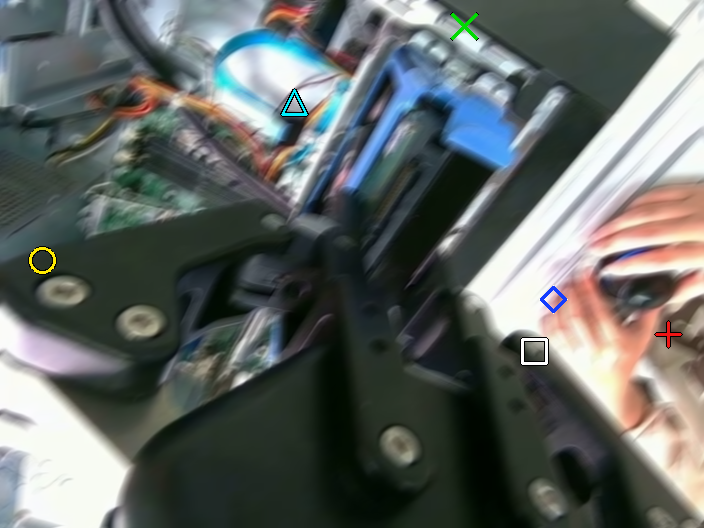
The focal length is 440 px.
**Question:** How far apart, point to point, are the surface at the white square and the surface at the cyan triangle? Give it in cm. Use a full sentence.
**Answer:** distance from the surface at the white square to the surface at the cyan triangle is roughly 30.5 cm

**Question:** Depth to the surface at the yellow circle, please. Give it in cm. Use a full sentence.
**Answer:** The surface at the yellow circle sits 6.8 cm from the camera.

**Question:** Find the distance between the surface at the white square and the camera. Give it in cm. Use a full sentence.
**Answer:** Seen from the camera, the surface at the white square lies at a depth of 11.5 cm.

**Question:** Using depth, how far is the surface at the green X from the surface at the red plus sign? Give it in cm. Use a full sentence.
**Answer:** Between the surface at the green X and the surface at the red plus sign, the distance is 61.9 cm.

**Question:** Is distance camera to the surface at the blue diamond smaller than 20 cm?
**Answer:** No.

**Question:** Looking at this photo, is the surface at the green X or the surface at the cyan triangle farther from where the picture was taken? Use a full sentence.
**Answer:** Of the surface at the green X and the surface at the cyan triangle, the one with the larger depth is the surface at the cyan triangle.

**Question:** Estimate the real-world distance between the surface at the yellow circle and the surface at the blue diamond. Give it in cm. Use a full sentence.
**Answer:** Going straight from the surface at the yellow circle to the surface at the blue diamond covers 44.4 cm.

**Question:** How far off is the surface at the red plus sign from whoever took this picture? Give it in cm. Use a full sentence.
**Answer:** From the lens, the surface at the red plus sign is about 60.4 cm away.

